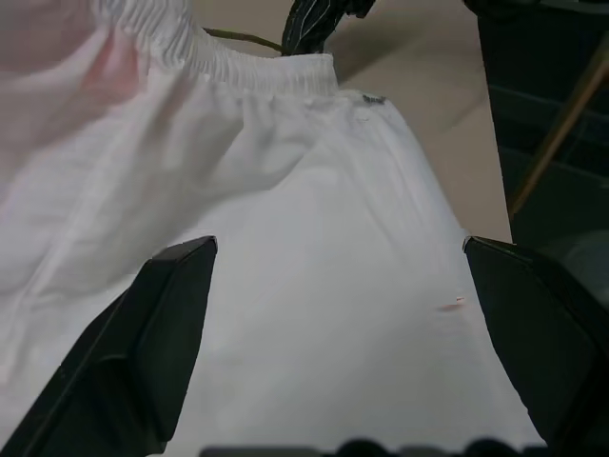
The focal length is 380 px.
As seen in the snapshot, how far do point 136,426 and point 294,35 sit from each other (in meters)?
0.277

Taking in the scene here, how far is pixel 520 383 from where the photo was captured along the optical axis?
0.077m

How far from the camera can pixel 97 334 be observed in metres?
0.062

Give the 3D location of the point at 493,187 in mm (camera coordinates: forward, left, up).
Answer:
(247, -124, 27)

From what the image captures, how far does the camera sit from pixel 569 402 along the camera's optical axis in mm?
64

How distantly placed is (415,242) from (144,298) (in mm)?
174

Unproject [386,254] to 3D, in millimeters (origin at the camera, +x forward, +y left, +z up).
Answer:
(209, -45, -15)

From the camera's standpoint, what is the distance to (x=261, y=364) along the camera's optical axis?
0.567ft

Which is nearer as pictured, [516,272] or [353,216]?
[516,272]

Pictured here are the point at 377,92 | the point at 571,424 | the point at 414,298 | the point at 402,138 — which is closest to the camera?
the point at 571,424

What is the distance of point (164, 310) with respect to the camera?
0.218 feet

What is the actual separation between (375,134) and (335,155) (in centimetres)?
3.2

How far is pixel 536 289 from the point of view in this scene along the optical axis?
72 mm

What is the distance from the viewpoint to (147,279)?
0.071 metres

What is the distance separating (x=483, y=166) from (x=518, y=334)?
0.210 meters

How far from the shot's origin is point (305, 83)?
26.3cm

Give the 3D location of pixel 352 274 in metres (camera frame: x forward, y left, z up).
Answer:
(0.202, -0.025, -0.025)

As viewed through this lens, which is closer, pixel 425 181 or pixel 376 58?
pixel 425 181

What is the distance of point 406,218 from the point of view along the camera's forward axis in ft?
0.742

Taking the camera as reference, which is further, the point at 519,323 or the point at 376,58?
the point at 376,58

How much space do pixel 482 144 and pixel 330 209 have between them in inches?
5.30

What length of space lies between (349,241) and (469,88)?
20.9cm

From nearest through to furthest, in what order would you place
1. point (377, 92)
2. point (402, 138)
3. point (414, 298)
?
point (414, 298) < point (402, 138) < point (377, 92)
